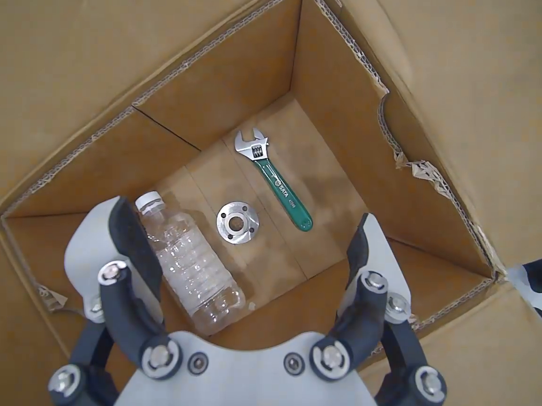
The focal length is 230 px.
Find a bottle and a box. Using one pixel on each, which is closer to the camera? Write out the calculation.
Bottle: pixel (190, 268), depth ≈ 30.1 cm
Box: pixel (218, 94), depth ≈ 20.9 cm
Compare the depths: 20.9 < 30.1
Closer: box
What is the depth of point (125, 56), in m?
0.142
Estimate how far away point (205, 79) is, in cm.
18.1
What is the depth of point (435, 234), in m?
0.177
